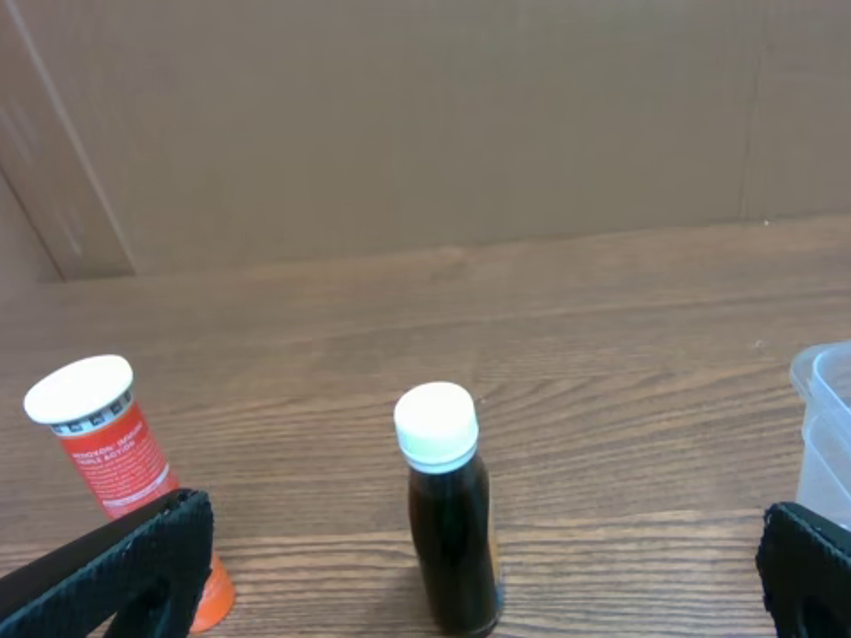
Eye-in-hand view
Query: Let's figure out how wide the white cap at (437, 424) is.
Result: It's about 2.9 cm across.
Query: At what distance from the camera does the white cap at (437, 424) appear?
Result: 20.4 cm or so.
